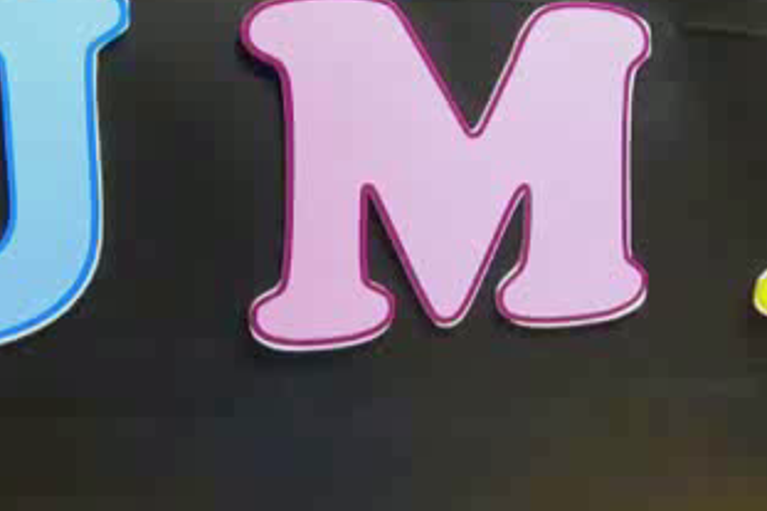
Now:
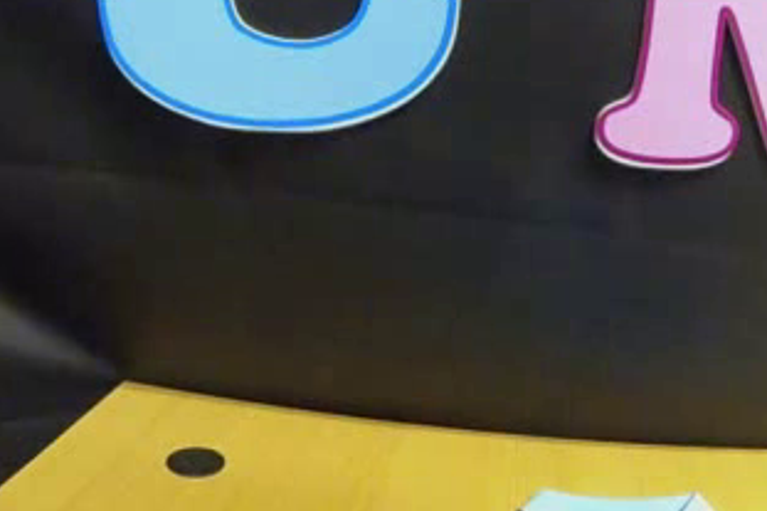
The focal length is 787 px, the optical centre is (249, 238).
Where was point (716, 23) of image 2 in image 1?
[359, 201]
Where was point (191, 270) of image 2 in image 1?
out of view
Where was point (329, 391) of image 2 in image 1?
out of view
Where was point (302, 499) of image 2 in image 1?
out of view
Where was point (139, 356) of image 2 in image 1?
out of view
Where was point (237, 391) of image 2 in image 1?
out of view
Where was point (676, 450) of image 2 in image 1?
out of view
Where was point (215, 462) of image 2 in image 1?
out of view
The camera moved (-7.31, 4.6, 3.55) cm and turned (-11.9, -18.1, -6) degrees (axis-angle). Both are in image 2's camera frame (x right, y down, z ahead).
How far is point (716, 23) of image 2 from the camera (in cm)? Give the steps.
Match in image 1: (359, 201)
Lens distortion: too large to triangulate
Depth by eye: about 49.9 cm
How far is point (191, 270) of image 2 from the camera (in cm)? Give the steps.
Match in image 1: out of view, so can't triangulate
Depth by eye: about 71.4 cm
